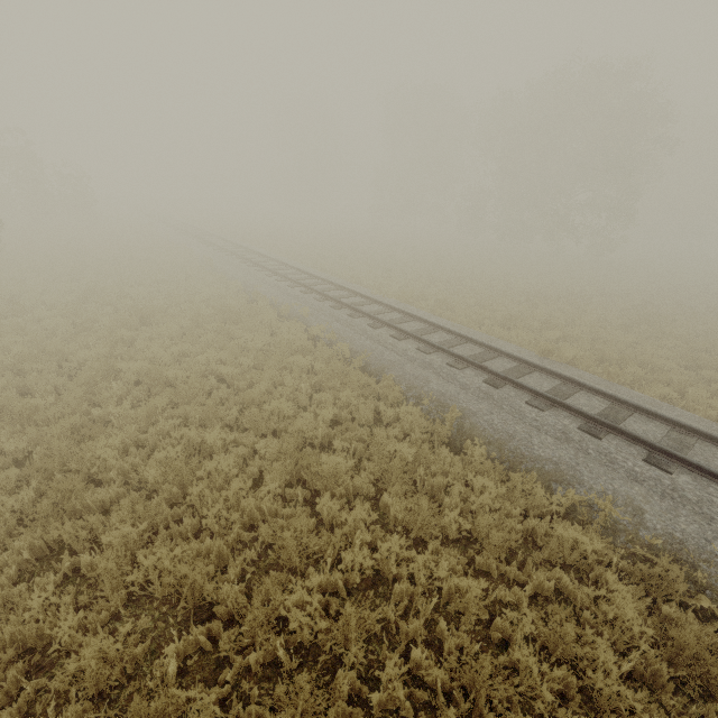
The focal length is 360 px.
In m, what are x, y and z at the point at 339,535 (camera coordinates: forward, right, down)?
(4.98, -0.27, 2.45)

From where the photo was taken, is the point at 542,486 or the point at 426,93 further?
the point at 426,93

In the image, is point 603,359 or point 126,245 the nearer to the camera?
point 603,359

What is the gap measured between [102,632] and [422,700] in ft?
11.8

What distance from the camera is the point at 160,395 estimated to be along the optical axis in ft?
27.4

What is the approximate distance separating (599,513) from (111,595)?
284 inches

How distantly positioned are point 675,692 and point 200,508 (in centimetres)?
669

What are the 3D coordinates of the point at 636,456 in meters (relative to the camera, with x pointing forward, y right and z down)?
(7.12, 5.51, 1.93)

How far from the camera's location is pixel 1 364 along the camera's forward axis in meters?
9.20

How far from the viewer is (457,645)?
14.3 feet

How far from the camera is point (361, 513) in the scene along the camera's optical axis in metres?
5.35

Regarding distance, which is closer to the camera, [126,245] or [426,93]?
[126,245]

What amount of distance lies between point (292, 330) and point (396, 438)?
6.14m

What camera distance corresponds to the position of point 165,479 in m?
6.28

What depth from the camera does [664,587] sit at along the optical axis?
5.04 m

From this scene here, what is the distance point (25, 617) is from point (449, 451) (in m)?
6.95

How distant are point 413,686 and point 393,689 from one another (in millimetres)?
362

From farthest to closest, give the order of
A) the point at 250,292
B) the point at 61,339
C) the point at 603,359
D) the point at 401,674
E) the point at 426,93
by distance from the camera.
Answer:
the point at 426,93, the point at 250,292, the point at 603,359, the point at 61,339, the point at 401,674

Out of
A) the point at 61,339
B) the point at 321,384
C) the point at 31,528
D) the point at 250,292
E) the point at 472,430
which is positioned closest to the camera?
the point at 31,528

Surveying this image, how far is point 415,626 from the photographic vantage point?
4395 mm
